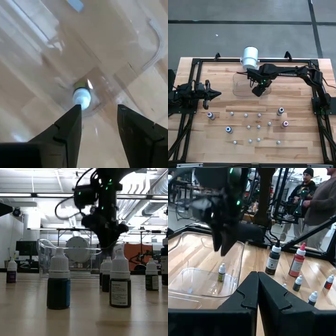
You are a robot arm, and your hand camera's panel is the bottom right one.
For the fingertips to meet the tub located at (x=179, y=282), what sideways, vertical and forward/back shift is required? I need it in centimetres. left: 18, down: 14 and forward: 24
